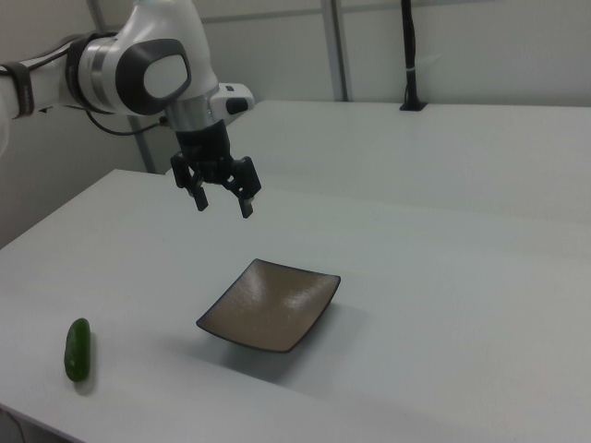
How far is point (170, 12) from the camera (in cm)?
71.3
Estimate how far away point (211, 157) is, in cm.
83.4
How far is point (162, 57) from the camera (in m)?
0.691
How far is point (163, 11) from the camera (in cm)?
70.9
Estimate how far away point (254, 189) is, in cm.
86.7
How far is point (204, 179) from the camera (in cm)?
89.2
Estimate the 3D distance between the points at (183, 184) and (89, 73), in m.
0.267
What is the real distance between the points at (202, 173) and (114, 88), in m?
0.231
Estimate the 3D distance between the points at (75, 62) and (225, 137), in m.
0.232
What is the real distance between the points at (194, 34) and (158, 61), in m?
0.084
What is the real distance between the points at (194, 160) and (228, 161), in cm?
5.3
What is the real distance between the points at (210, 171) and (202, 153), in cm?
4.1
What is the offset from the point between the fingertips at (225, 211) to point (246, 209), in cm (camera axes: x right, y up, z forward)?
3.7, 0.2, -3.6
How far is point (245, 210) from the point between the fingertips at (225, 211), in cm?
5.2
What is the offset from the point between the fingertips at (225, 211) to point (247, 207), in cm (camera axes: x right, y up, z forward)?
3.9, 0.7, -4.1
